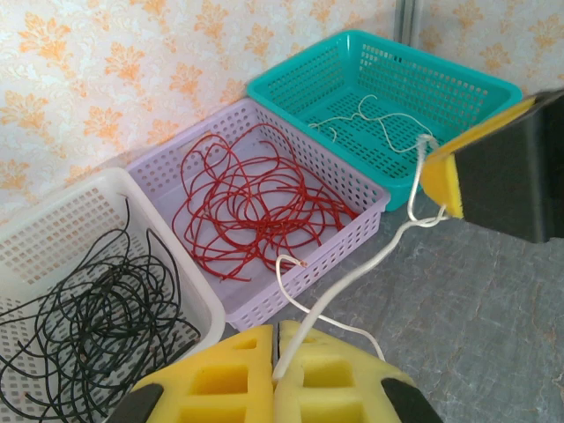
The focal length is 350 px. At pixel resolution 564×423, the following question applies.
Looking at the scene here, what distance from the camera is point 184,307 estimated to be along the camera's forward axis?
17.90 inches

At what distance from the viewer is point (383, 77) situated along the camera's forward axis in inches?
25.18

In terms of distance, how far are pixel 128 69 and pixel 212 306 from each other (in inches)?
14.07

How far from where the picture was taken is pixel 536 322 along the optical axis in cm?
38.2

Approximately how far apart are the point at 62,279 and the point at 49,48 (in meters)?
0.31

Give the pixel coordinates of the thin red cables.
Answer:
(256,207)

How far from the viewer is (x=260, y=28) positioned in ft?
1.87

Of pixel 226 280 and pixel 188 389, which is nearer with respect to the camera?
pixel 188 389

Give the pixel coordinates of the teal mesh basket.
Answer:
(493,84)

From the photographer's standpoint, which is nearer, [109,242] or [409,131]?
[109,242]

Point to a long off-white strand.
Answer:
(352,273)

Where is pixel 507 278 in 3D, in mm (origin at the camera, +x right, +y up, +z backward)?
(279, -80, -418)

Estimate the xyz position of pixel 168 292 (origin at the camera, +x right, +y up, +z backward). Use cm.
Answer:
(-15.1, -11.1, -47.9)

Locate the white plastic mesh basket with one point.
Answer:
(53, 211)

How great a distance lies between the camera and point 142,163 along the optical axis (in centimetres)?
56.0

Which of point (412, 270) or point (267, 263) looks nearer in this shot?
point (412, 270)

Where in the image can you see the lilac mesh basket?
(345, 238)

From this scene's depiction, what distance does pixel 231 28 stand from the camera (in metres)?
0.54

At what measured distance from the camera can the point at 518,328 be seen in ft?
1.25

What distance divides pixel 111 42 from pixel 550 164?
0.50m

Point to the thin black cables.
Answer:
(97, 308)

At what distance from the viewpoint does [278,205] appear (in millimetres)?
550

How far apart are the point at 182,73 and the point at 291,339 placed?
54.0 cm
